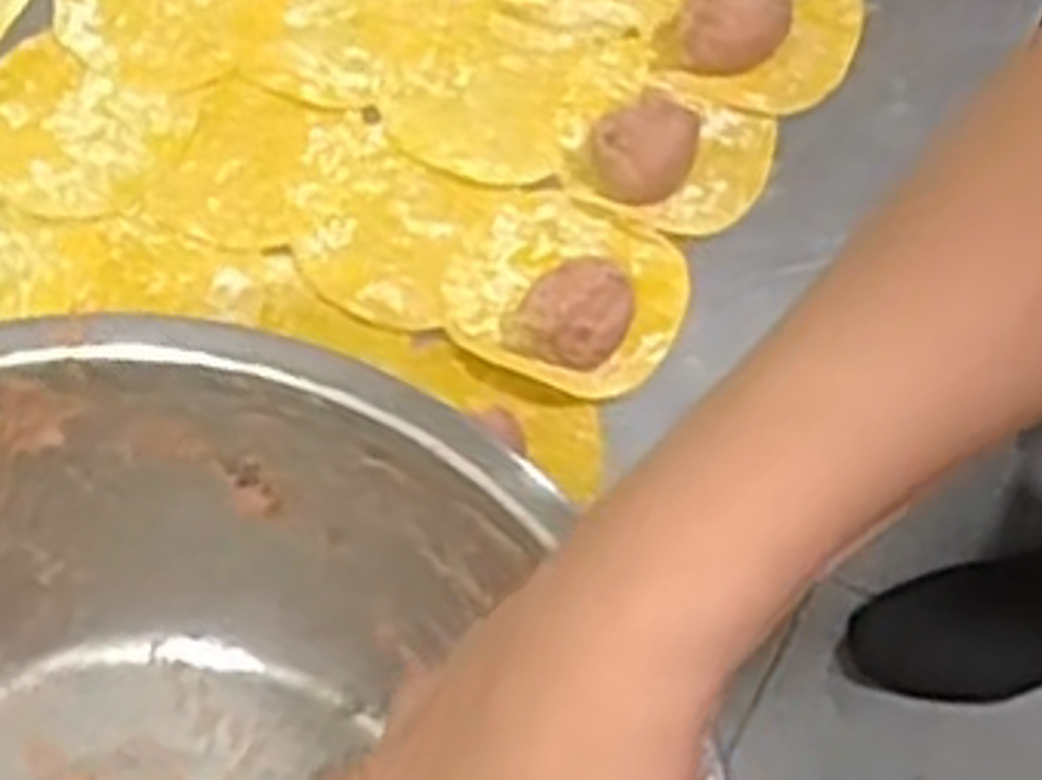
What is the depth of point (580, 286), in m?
0.558
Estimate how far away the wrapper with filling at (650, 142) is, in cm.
59.8
